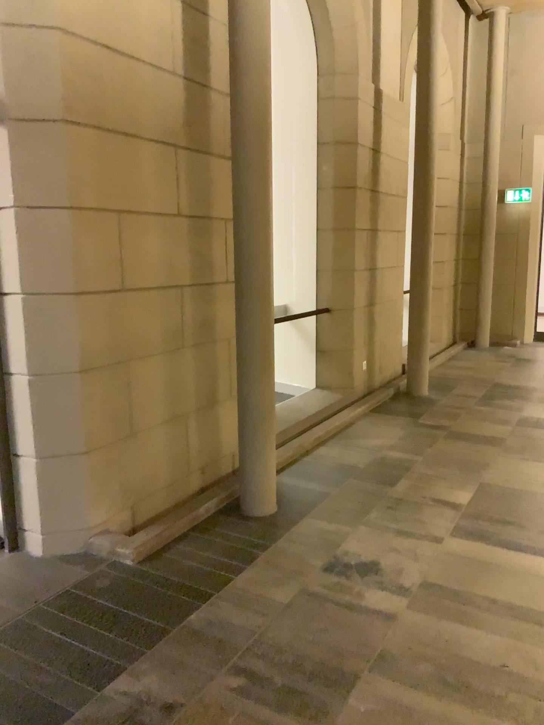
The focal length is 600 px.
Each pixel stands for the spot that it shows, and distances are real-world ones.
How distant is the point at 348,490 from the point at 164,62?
272 centimetres

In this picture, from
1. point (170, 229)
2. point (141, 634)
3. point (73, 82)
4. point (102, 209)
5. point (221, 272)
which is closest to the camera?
point (141, 634)

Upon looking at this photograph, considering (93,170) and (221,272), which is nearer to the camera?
(93,170)

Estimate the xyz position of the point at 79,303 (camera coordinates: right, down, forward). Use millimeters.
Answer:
(-931, -250, 2941)

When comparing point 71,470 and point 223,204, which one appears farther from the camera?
point 223,204

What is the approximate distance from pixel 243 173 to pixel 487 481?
8.08 feet

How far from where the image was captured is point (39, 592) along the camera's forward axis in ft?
8.76

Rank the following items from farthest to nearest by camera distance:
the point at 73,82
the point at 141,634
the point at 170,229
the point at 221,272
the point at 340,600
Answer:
the point at 221,272
the point at 170,229
the point at 73,82
the point at 340,600
the point at 141,634

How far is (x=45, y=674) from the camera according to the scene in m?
2.16

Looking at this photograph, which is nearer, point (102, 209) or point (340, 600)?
point (340, 600)

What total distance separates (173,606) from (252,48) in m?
2.65

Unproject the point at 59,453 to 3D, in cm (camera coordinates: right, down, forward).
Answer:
(-105, 49, 299)

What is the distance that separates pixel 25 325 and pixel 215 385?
132 cm

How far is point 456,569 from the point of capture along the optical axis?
2.87 meters

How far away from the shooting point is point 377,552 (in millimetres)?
3029

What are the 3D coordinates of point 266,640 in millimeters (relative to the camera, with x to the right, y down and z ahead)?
(-18, 1111, 2352)

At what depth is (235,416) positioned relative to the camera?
11.5ft

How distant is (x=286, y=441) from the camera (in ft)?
14.9

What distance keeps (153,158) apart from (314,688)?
2.65 metres

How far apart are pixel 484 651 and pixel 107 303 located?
7.55 ft

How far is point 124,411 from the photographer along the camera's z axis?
129 inches

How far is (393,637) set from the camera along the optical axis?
93.6 inches

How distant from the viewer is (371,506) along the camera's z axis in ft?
11.7
